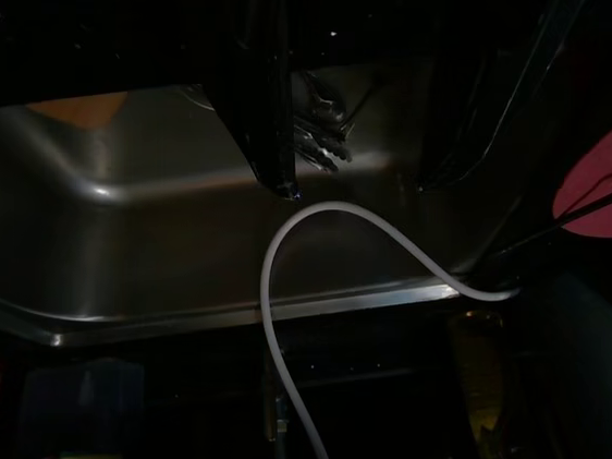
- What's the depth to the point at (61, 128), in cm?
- Approximately 48.8 centimeters.
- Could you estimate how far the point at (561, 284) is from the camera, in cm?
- Approximately 42.4 centimeters.
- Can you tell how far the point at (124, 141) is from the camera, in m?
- Approximately 0.524 meters.
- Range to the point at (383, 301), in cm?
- Approximately 51.4 centimeters.
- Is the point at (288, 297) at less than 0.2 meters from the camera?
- No.
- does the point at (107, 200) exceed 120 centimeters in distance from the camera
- No.
